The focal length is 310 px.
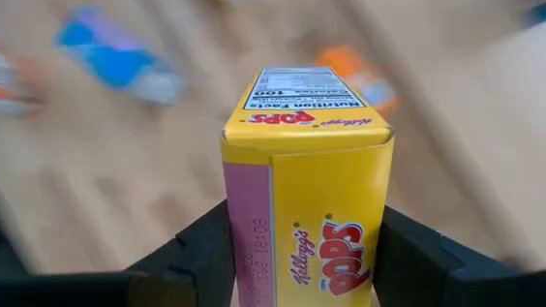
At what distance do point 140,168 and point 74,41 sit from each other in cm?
17.3

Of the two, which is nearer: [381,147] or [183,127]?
[381,147]

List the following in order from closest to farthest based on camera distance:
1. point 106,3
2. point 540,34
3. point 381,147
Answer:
point 381,147 < point 540,34 < point 106,3

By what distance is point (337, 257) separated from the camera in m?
0.09

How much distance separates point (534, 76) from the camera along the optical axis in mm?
334

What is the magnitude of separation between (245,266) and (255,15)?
0.37 m

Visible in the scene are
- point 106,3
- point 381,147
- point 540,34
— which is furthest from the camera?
point 106,3

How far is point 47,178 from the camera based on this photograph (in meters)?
0.42

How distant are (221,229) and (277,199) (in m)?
0.02

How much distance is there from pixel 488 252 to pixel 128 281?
1.490 feet

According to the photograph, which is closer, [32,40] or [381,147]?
[381,147]

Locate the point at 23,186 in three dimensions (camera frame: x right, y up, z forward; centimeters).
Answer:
(-33.4, -4.4, 41.8)

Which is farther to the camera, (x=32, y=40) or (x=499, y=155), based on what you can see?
(x=32, y=40)

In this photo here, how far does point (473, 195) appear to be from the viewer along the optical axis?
340 millimetres

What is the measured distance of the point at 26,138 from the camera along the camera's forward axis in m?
0.42

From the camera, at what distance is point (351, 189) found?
0.08 m

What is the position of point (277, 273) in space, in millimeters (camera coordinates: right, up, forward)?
(1, -36, 93)

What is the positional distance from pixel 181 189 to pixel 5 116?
0.774 feet

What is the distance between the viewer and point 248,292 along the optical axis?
98mm

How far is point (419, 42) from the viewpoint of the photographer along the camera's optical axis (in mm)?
344

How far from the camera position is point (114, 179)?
1.349 feet

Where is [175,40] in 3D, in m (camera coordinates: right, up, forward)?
(-0.125, 0.145, 0.405)
